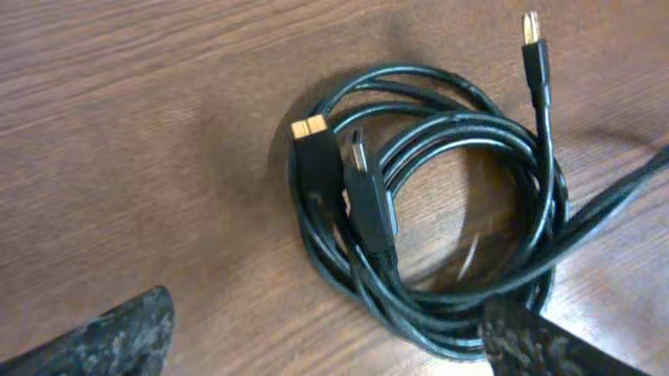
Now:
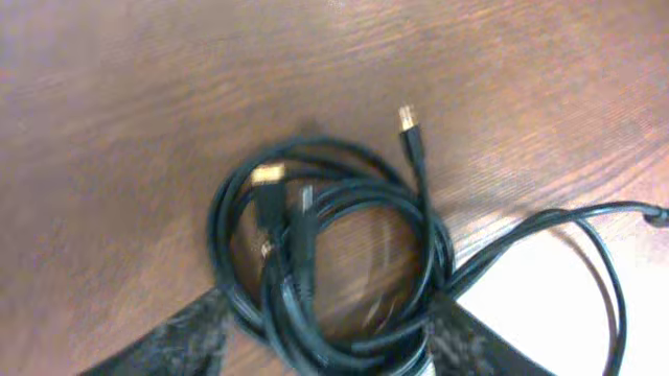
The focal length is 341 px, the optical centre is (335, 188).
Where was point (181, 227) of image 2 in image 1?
hidden
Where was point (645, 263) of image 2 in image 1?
out of view
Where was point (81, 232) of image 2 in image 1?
[198, 155]
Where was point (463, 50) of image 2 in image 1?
out of view
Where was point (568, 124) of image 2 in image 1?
out of view
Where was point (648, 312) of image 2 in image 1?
out of view
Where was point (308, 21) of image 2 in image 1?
out of view
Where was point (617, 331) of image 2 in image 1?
out of view
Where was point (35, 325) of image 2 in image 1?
[164, 248]
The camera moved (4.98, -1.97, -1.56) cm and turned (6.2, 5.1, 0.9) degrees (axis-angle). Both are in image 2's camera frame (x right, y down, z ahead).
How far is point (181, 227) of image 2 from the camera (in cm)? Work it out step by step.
Same point in image 1: hidden, so can't triangulate
Depth ≈ 18.2 cm
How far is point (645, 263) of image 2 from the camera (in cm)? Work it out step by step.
Same point in image 1: out of view, so can't triangulate
Depth ≈ 25.6 cm
